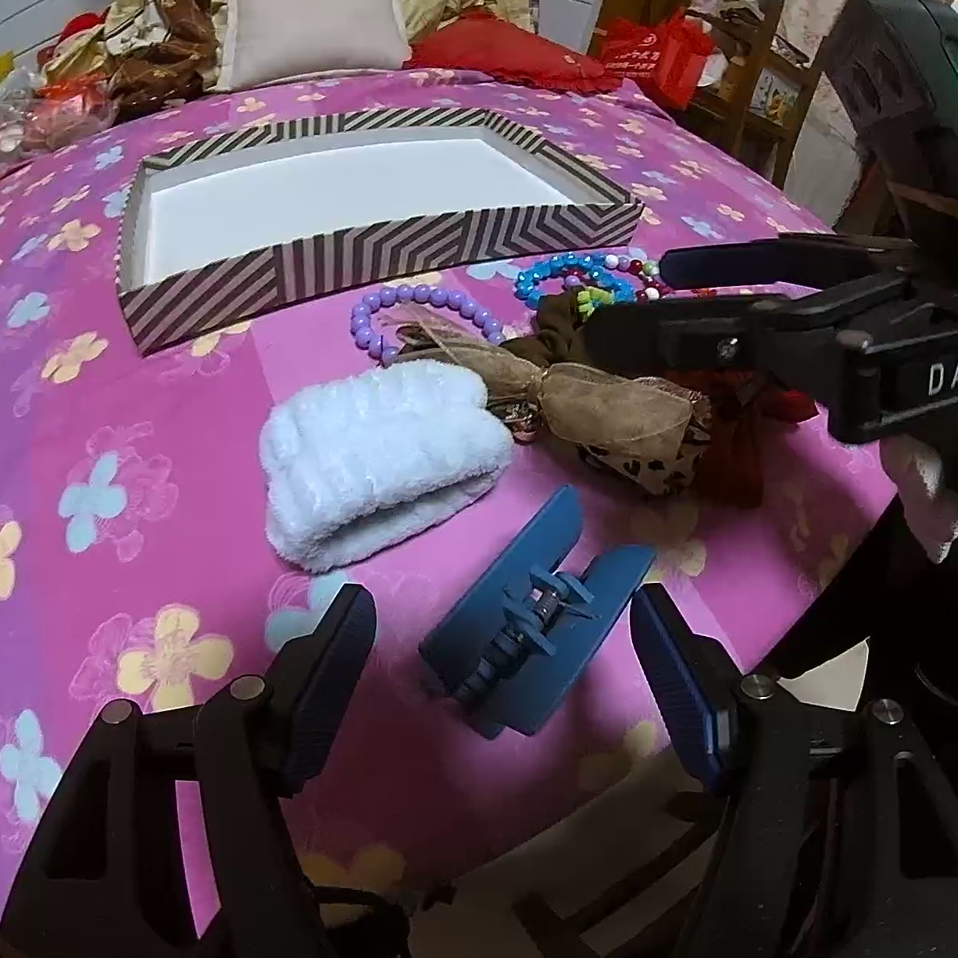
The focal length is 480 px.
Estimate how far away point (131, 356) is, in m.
0.183
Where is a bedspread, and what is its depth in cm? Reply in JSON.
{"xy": [140, 554], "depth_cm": 13.6}
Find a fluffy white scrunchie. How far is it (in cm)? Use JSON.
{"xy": [369, 459], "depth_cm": 13.4}
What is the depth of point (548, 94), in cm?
64.1
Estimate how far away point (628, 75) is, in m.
1.001
